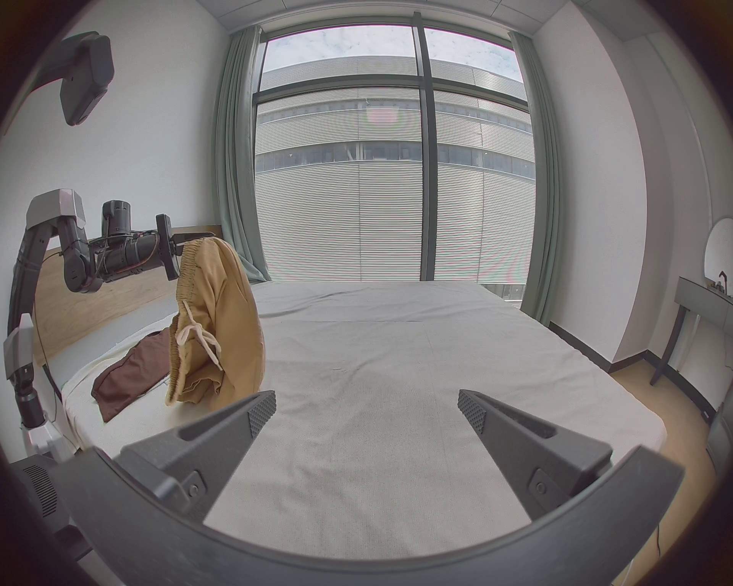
- 3D dist the spot at pixel x=385, y=177 to the spot at pixel x=214, y=221: 1.38 m
- which nearer the spot at pixel x=214, y=221 vs the spot at pixel x=516, y=368: The spot at pixel x=516, y=368
- dist the spot at pixel x=516, y=368 to the spot at pixel x=522, y=270: 1.35 m
- camera range to the spot at pixel x=254, y=187: 1.27 m
- the spot at pixel x=522, y=270 range from camera: 1.40 m
- lens-to-spot at pixel x=464, y=174 distance: 1.24 m
- direct distance the spot at pixel x=254, y=187–the spot at pixel x=398, y=132: 1.17 m
